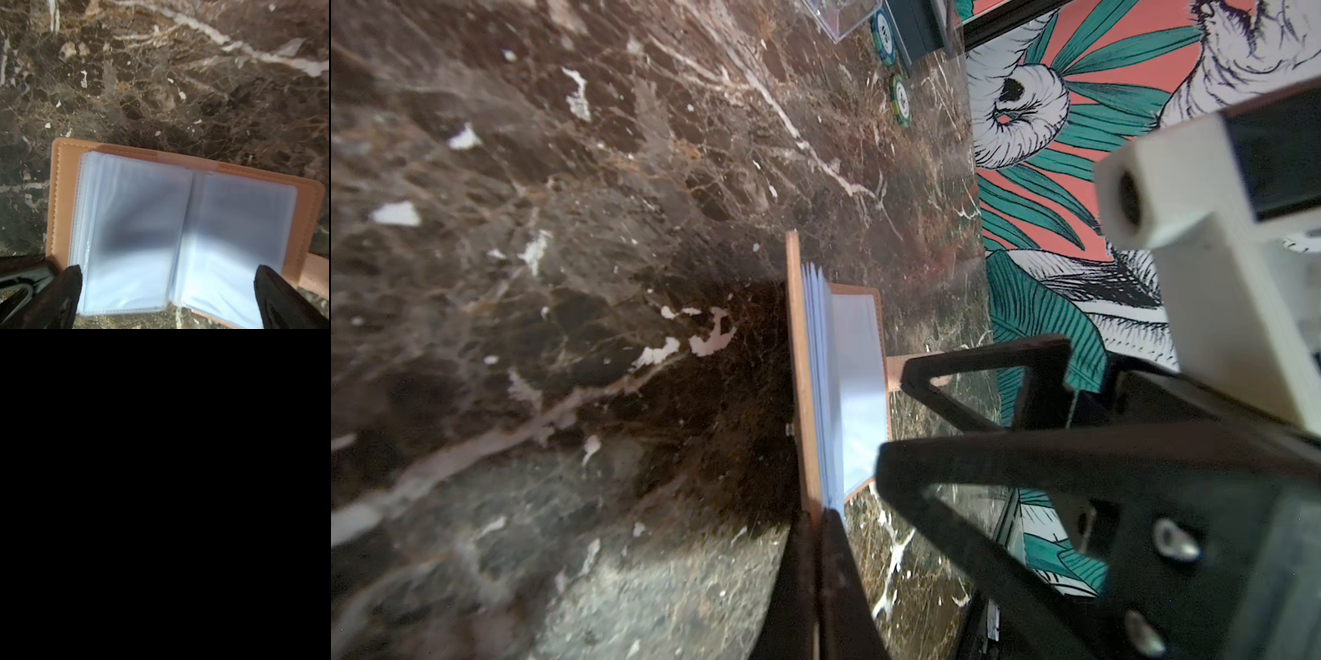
the pale sleeves at (127,227) alignment move from the tool axis = left: 0.022 m, then up: 0.007 m
tool-frame planar fingertip move to the open card holder at (233,227) = right: 0.042 m, then up: 0.007 m
gripper approach distance the open card holder at (233,227) = 0.024 m
the pale sleeves at (127,227) depth along approach from the jaw tips = 0.026 m
